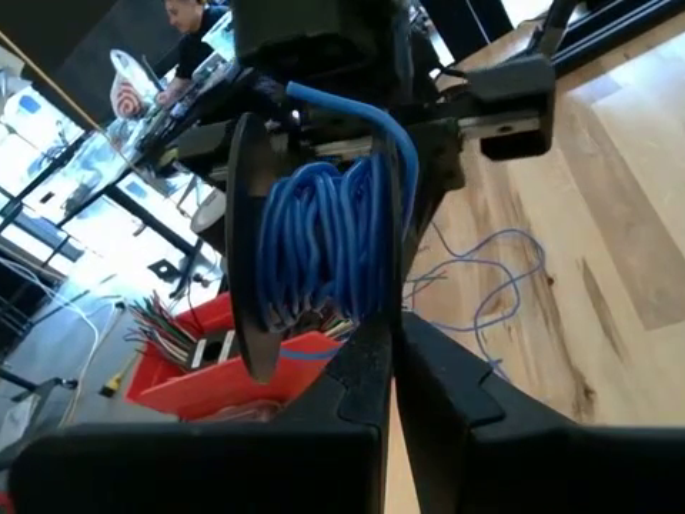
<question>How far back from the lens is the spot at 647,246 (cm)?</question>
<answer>36 cm</answer>
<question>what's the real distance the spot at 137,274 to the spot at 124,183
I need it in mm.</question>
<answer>878 mm</answer>
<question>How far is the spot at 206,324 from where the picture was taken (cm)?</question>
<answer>55 cm</answer>
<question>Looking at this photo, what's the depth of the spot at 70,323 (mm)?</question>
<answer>3616 mm</answer>
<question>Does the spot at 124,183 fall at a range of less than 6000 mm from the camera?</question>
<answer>Yes</answer>
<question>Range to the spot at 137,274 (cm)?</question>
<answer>345 cm</answer>
